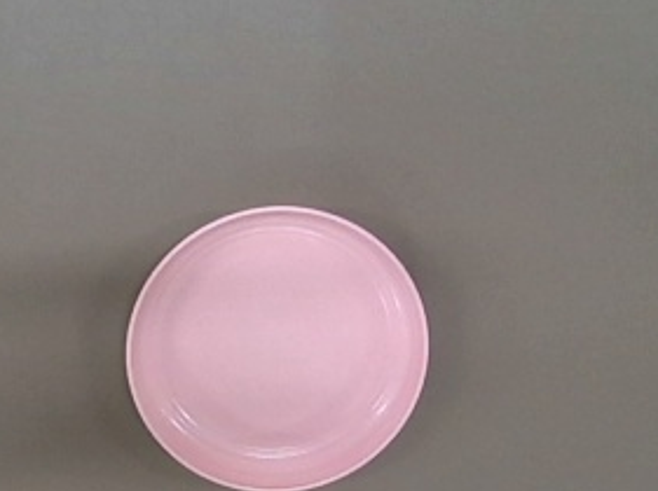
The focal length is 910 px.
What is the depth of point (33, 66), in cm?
55.7
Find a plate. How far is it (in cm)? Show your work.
Position in the image: (279, 328)
Edge pixels: (127, 349), (427, 349)
Apparent size = 427 − 127 = 300 px
Actual size ≈ 19.7 cm
Distance = focal length × actual size ÷ apparent size = 910 × 19.7 ÷ 300 = 59.8 cm
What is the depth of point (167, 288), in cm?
59.5
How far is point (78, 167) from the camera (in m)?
0.577
